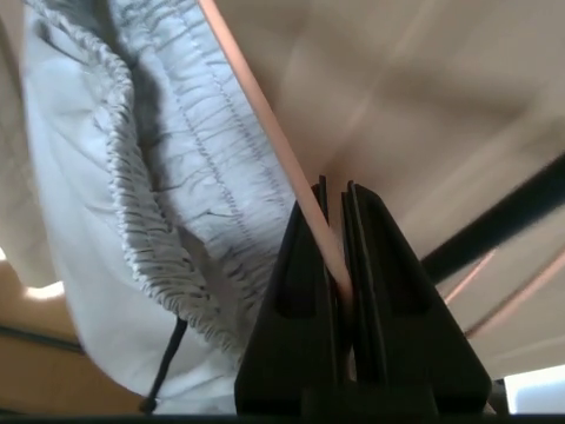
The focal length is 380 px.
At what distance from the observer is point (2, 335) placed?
904mm

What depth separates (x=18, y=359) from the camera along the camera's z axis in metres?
0.893

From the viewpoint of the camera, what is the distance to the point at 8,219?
65.8cm

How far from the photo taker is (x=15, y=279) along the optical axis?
951mm

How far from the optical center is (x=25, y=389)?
0.873 metres

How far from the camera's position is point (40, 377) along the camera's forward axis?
890mm

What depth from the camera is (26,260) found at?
0.803 m

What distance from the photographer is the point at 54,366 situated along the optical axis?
90.7 centimetres

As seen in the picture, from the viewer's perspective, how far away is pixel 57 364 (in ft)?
2.988
